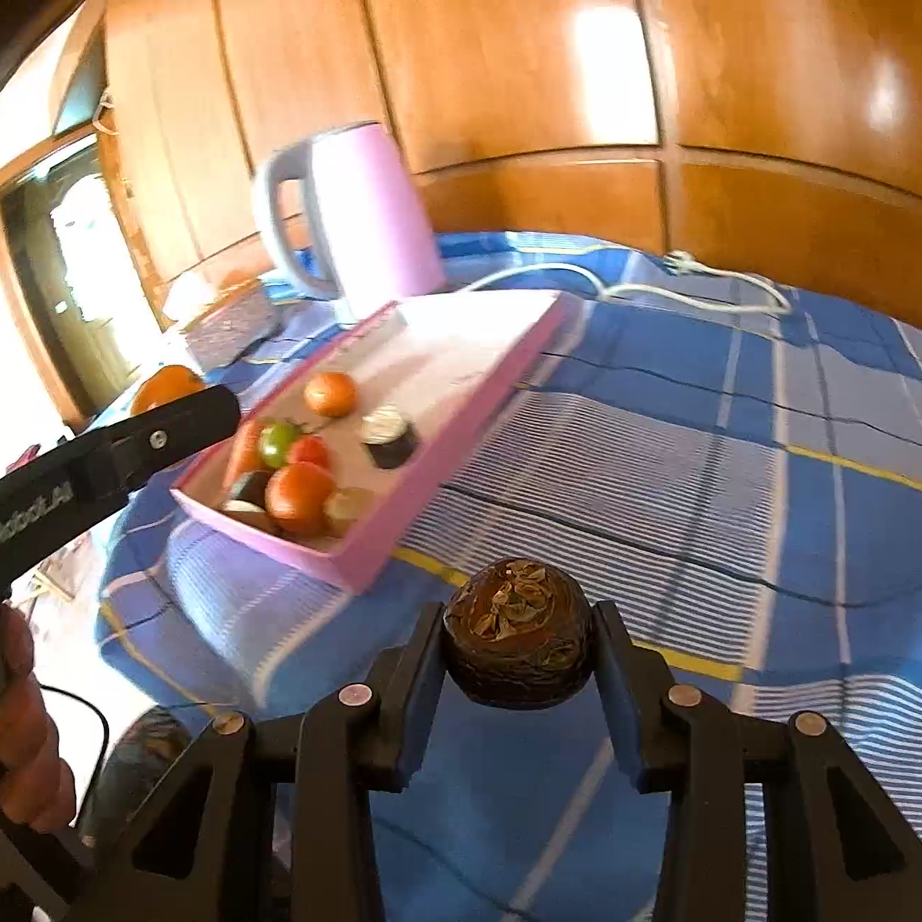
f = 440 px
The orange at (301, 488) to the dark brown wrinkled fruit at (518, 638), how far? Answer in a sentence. The 3D distance between the orange at (301, 488) and the dark brown wrinkled fruit at (518, 638) comes to 6.0 in.
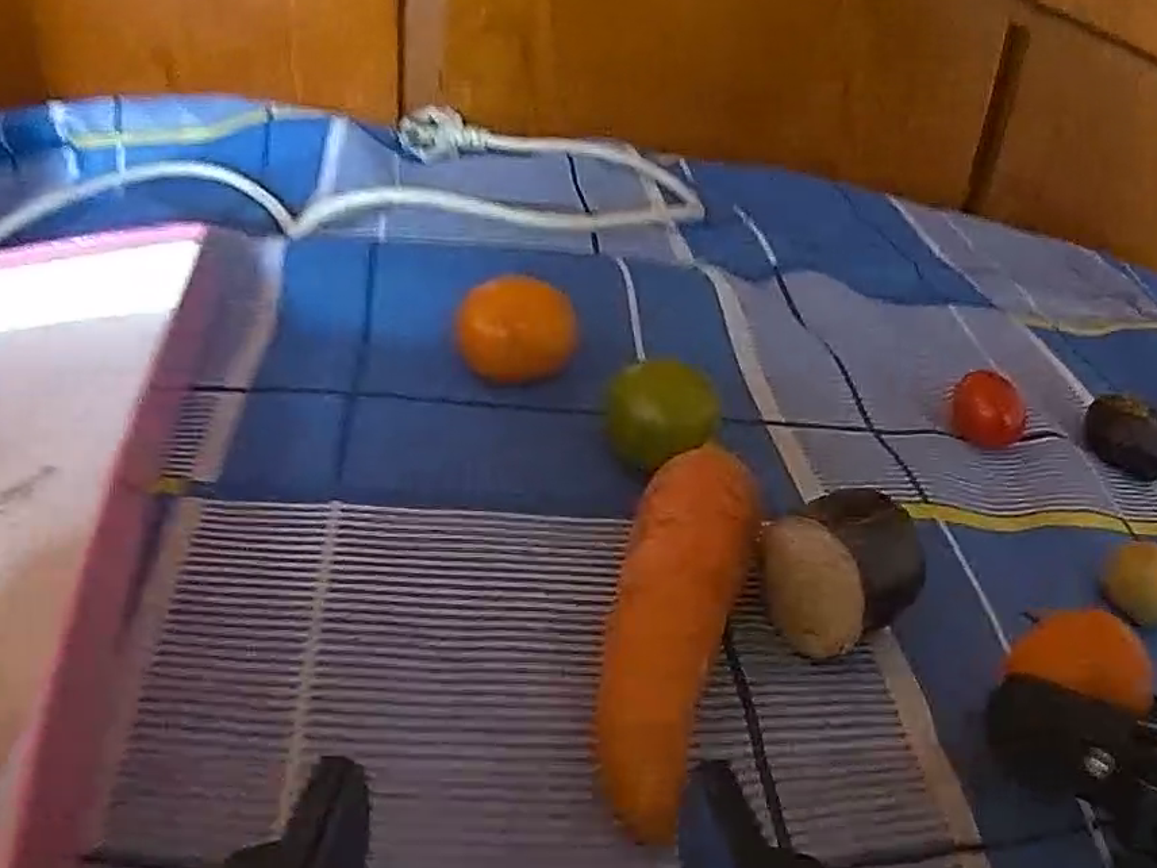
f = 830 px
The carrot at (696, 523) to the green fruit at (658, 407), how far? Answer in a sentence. The 3D distance between the carrot at (696, 523) and the green fruit at (658, 407) comes to 2.0 in.
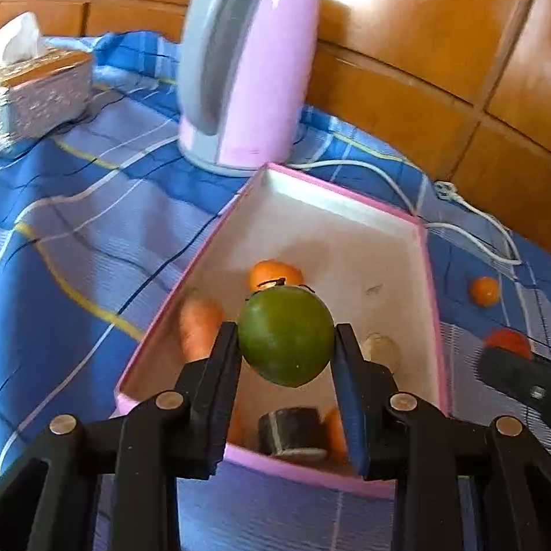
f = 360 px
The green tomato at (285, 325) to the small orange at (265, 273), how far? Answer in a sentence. The 3D distance between the green tomato at (285, 325) and the small orange at (265, 273) comes to 5.7 in.
